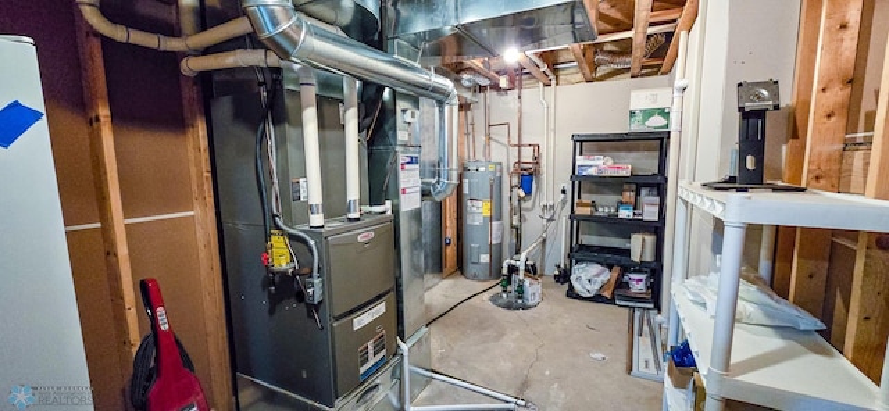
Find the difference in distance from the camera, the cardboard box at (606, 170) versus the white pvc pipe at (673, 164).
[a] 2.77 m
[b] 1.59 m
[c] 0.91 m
c
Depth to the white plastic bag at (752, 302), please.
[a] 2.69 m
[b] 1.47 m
b
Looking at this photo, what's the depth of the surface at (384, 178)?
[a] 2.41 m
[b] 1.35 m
a
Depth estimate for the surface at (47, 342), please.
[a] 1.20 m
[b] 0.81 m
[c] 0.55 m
a
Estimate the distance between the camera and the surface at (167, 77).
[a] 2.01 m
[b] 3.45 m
a
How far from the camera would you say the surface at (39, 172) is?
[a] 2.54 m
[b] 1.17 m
b
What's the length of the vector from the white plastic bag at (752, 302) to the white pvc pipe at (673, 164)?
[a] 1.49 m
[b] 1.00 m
a
